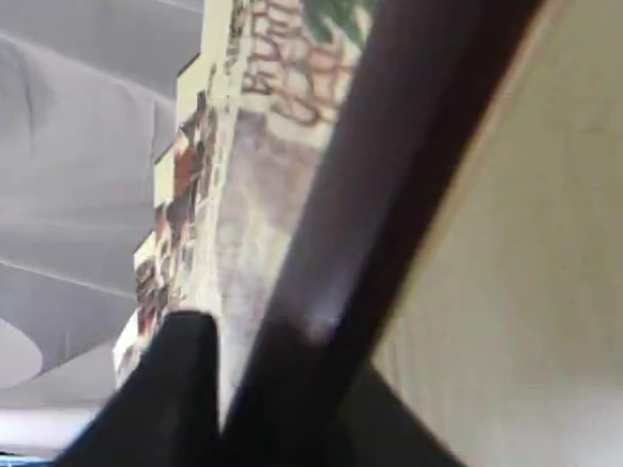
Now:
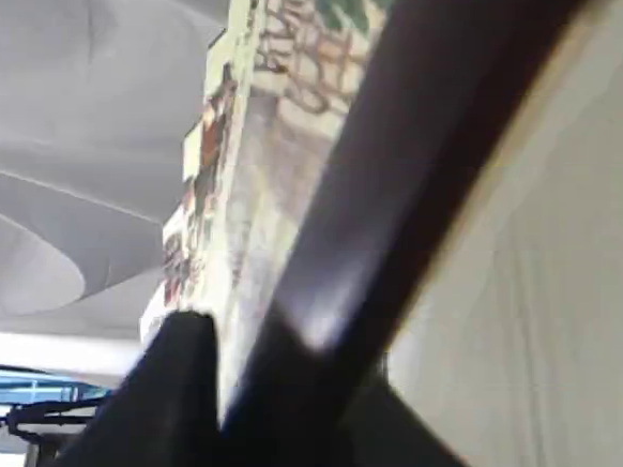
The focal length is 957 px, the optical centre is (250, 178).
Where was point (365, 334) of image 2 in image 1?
on the gripper
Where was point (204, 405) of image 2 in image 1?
on the gripper
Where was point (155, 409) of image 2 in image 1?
on the gripper
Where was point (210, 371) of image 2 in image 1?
on the gripper
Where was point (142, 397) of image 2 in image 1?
on the gripper
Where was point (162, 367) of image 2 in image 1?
on the gripper
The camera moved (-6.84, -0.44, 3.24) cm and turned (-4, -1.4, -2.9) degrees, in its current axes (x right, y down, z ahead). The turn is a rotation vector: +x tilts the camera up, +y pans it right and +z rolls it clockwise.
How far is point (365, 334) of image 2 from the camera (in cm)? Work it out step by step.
In image 1: it moves with the camera, so can't triangulate
Estimated depth ≈ 7.9 cm
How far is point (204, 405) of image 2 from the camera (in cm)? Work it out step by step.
In image 1: it moves with the camera, so can't triangulate
Estimated depth ≈ 9.7 cm
